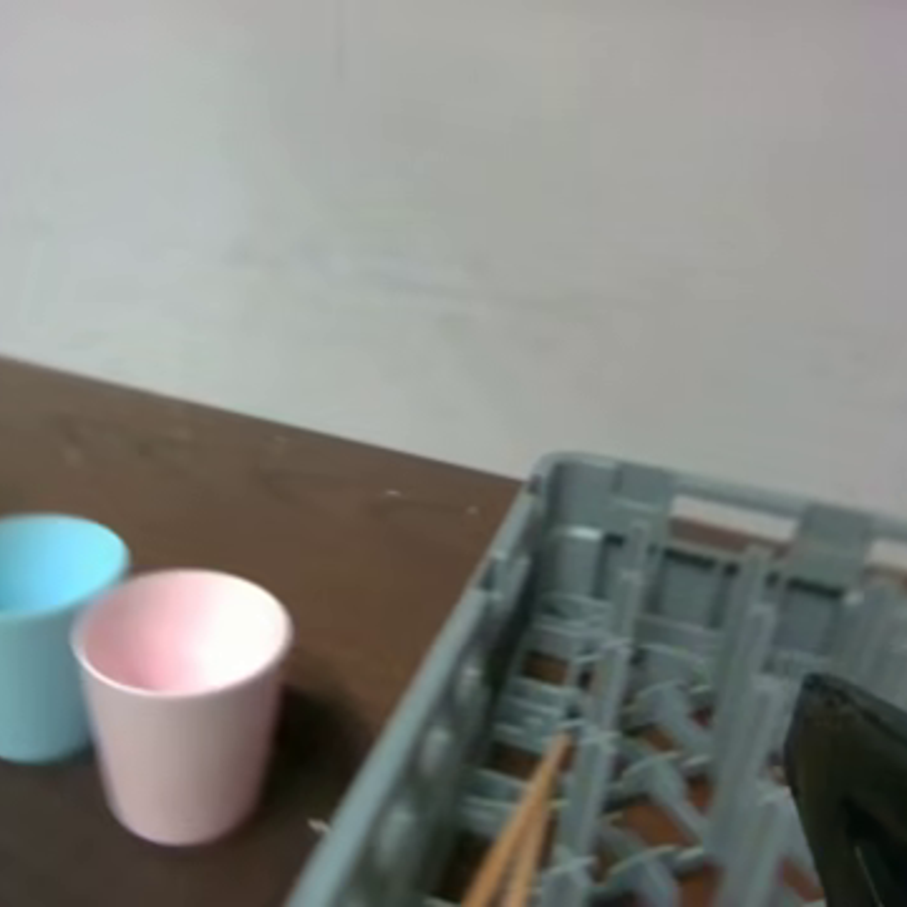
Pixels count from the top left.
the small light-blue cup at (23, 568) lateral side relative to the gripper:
left
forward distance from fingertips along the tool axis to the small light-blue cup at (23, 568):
0.234 metres
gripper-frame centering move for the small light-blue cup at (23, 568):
left by 0.156 metres and down by 0.127 metres
